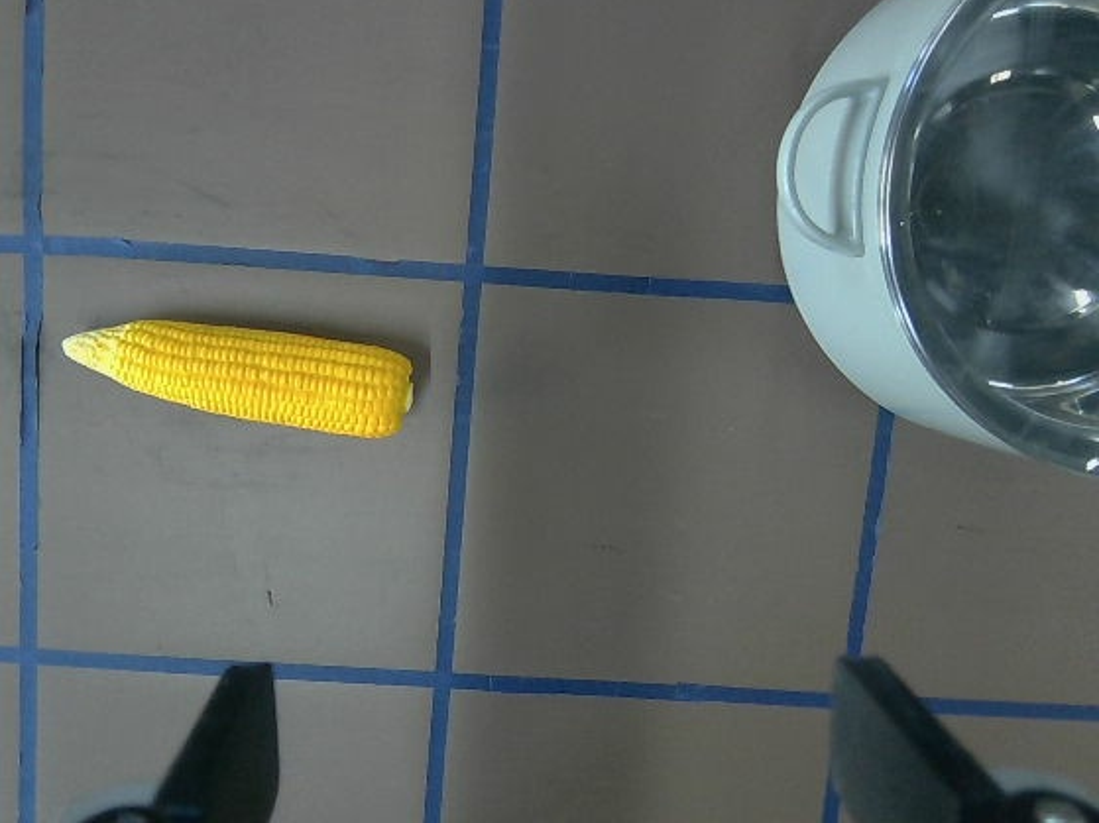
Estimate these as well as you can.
[request] Quick question, how long is the corn?
[reply] approx. 18.6 cm
[request] What's the actual width across the corn?
[reply] approx. 4.6 cm
[request] From this vantage point, how far off is the corn?
[reply] approx. 46.0 cm
